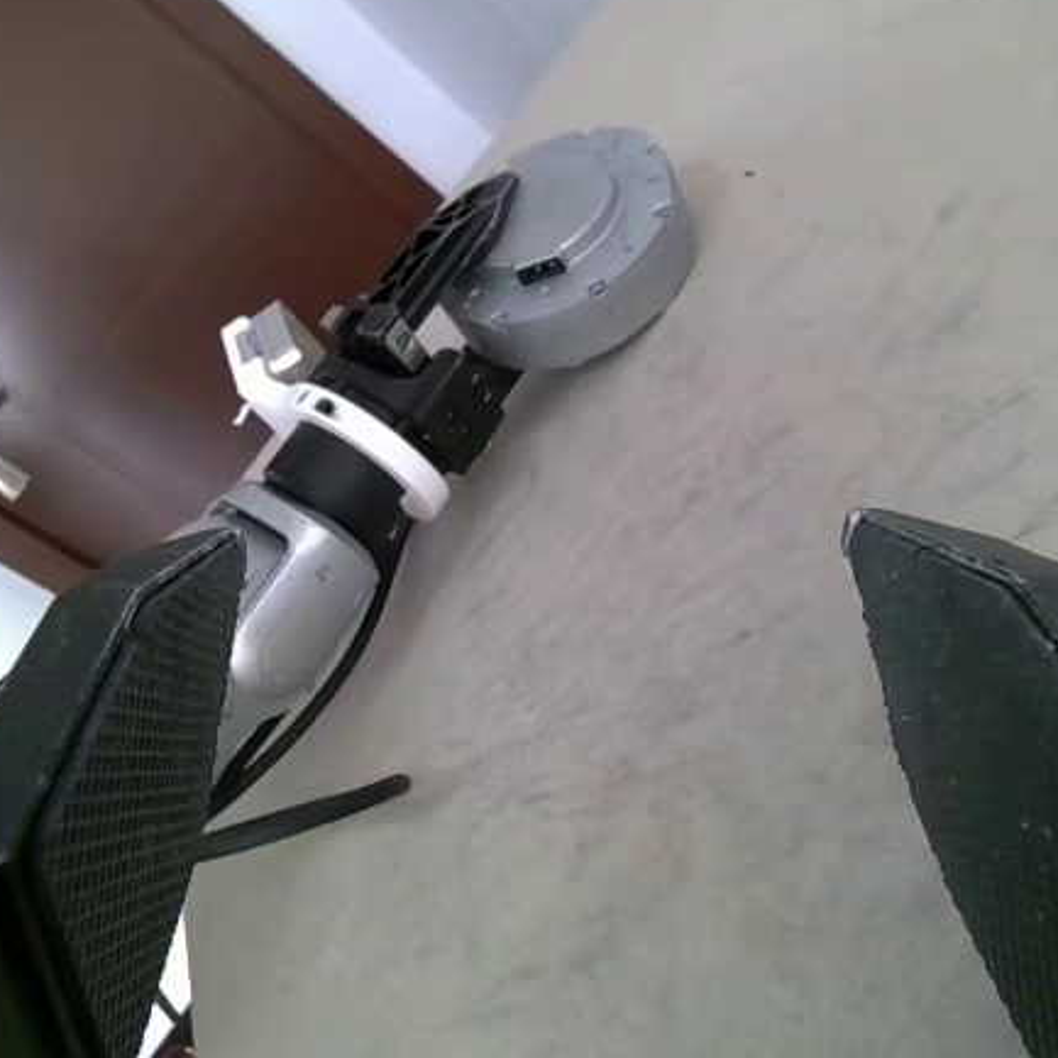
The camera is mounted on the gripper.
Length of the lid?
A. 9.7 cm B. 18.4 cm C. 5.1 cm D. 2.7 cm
A. 9.7 cm

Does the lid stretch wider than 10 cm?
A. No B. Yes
A. No

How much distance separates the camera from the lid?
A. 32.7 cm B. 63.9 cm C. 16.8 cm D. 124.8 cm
A. 32.7 cm

